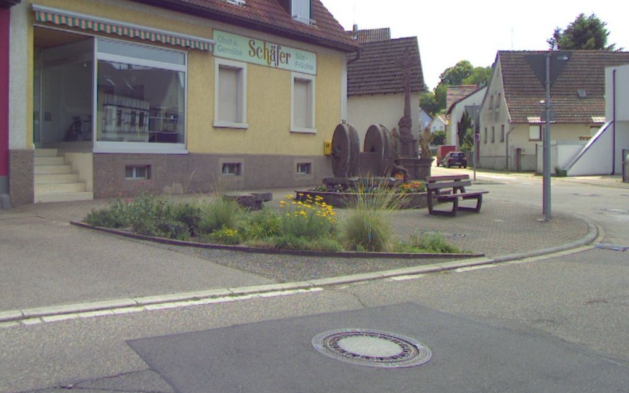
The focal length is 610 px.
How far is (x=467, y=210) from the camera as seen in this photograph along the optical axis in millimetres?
13296

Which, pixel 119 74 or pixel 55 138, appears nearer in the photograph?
pixel 55 138

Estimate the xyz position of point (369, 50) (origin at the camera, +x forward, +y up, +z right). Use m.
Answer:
(32.38, 7.40, 2.82)

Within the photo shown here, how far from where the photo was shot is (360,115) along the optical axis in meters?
30.8

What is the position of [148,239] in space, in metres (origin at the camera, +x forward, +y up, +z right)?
(8.37, -0.60, -2.34)

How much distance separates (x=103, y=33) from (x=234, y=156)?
17.5ft

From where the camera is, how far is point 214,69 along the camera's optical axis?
16.4 meters

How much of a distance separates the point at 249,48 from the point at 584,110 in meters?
38.7

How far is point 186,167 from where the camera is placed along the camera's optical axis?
15590mm

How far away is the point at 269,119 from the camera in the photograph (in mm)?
18460

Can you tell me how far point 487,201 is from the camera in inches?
616

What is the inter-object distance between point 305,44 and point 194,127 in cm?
572

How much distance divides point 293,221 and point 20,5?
7.60 m

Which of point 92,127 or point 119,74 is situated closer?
point 92,127

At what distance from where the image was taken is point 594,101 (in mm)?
50194

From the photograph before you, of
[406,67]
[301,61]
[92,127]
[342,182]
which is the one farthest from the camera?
[406,67]

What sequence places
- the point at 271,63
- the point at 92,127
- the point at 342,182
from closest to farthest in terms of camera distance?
the point at 92,127
the point at 342,182
the point at 271,63

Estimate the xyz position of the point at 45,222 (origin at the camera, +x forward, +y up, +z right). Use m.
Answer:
(9.41, -0.44, -4.38)

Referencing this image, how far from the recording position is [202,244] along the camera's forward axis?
8210 mm

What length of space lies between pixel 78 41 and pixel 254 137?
5737 mm

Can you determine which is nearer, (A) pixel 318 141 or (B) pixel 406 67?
(A) pixel 318 141

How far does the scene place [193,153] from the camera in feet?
51.7

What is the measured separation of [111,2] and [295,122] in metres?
7.92
